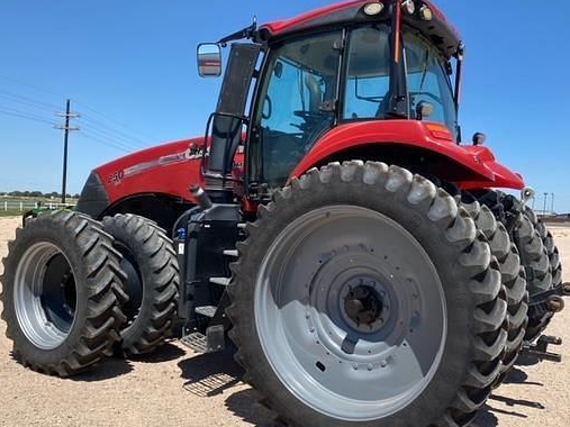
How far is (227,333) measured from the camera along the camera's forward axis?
389 centimetres

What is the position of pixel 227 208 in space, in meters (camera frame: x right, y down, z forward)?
(-0.47, -0.04, 4.71)

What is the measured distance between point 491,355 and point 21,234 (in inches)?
157

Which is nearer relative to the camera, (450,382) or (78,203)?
(450,382)

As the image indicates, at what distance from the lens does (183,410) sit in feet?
12.4

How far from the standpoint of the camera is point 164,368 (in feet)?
15.8

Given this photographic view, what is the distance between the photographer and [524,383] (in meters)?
4.69

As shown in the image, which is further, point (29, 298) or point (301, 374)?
point (29, 298)

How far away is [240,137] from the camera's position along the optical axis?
16.8ft

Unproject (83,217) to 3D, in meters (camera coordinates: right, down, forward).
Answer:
(-1.66, 0.03, 4.73)

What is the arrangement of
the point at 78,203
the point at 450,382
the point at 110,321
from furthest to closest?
the point at 78,203 > the point at 110,321 > the point at 450,382

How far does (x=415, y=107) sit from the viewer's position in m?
4.06

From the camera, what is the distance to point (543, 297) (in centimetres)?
397

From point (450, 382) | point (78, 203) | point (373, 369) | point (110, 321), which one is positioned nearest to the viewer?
point (450, 382)

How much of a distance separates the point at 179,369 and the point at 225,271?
98 centimetres

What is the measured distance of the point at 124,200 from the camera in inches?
242

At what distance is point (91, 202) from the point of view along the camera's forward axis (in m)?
6.36

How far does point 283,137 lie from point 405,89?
3.79 ft

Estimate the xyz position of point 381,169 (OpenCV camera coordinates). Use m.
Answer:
(0.54, -0.25, 3.18)

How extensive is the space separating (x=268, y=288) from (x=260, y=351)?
40cm

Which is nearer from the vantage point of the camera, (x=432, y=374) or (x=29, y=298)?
(x=432, y=374)

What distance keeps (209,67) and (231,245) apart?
60.7 inches

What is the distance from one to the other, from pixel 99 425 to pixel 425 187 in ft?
7.96
